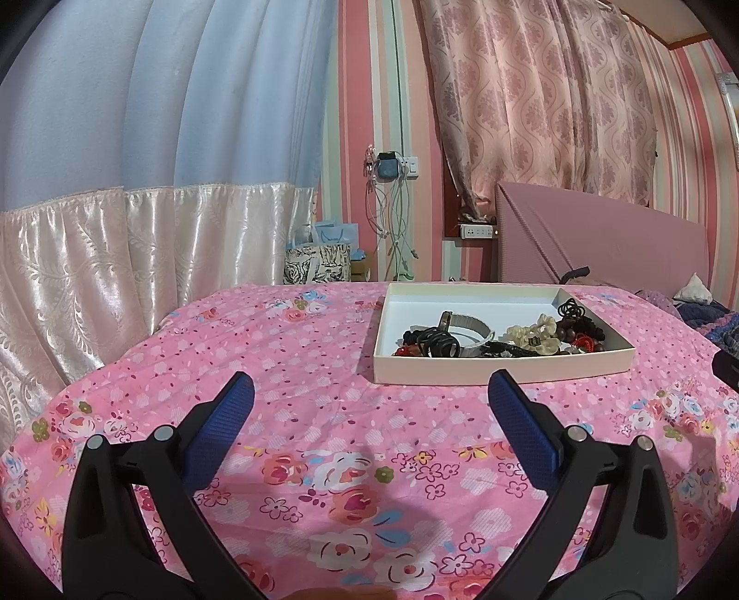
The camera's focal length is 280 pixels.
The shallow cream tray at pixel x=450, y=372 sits 0.266 m from the camera.
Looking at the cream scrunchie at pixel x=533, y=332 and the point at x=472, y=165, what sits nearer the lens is the cream scrunchie at pixel x=533, y=332.
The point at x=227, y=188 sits 0.547 m from the camera.
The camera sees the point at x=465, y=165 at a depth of 1.057 m.
